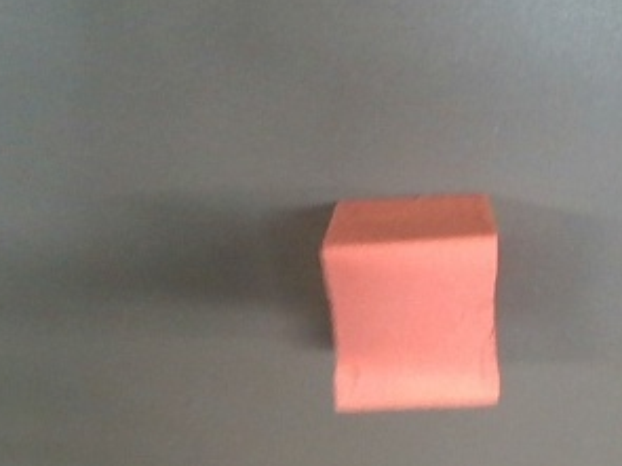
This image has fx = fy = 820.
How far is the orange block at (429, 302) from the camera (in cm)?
28.0
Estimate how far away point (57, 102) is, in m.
0.315
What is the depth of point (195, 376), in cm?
35.9
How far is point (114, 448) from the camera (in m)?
0.375
